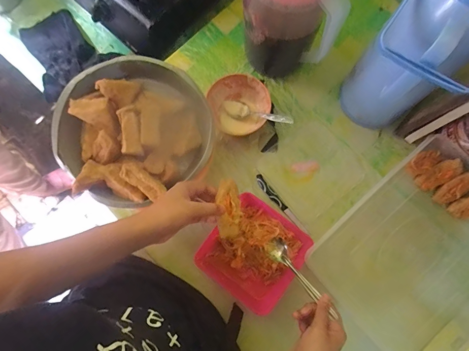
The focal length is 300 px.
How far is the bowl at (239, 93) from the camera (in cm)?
62.2
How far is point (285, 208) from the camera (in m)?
0.604
